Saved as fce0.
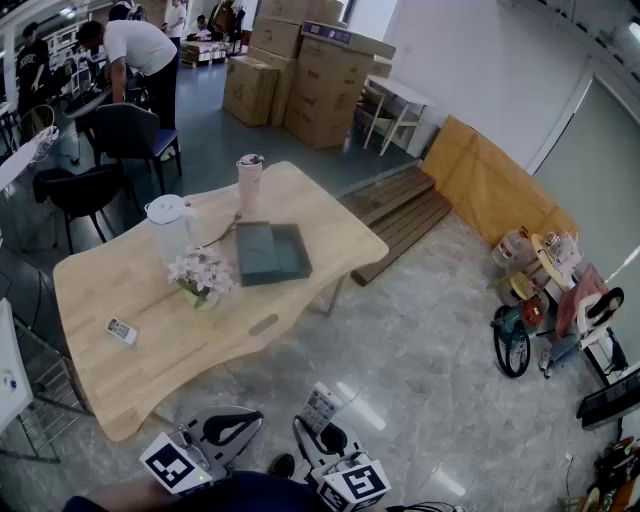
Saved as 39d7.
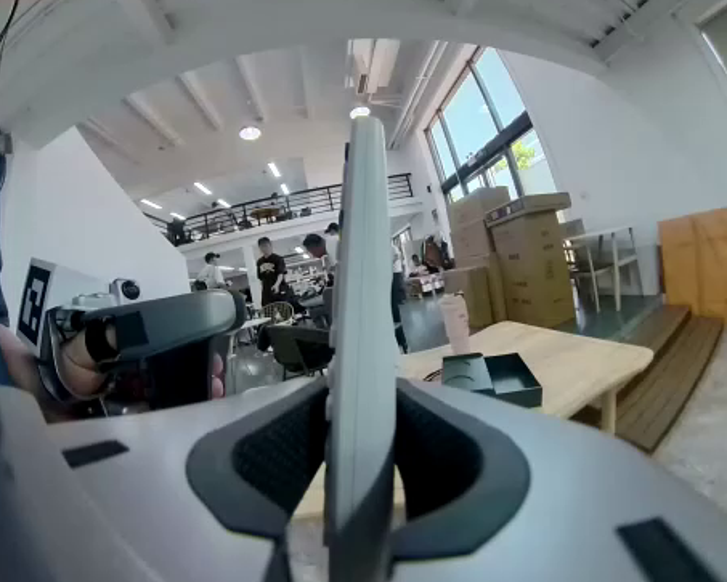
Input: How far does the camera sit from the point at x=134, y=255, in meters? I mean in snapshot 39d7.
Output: 3.00 metres.
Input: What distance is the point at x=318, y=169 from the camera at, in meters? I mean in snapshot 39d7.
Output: 6.59 metres.
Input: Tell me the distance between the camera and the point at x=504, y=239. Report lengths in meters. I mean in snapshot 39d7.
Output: 2.24 metres.
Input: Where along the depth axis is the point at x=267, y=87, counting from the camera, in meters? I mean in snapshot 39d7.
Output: 4.59 metres.
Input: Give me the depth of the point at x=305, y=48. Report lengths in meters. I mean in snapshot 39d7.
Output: 3.58 metres.
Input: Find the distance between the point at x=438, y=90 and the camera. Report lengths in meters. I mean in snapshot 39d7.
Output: 4.30 metres.
